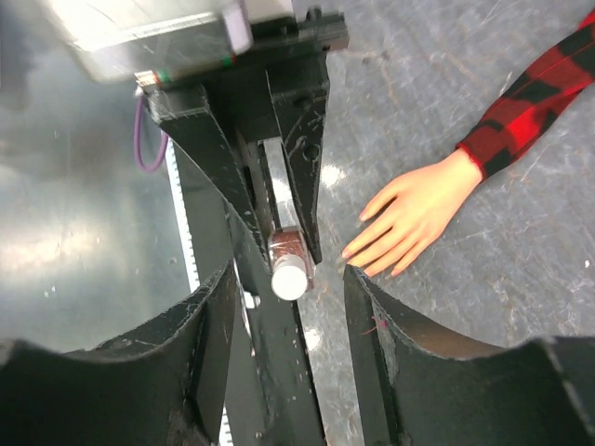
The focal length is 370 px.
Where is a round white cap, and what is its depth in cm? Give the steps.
Position in the image: (290, 278)
Opposite edges: (272, 277), (307, 277)
Size in the image = 307 - 272 = 35 px
Physical size ~ 1.5 cm
Distance from the camera = focal length * physical size / size in the image = 370 * 1.5 / 35 = 15.9 cm
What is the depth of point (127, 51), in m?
0.081
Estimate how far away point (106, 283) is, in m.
0.494
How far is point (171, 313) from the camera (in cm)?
9.6
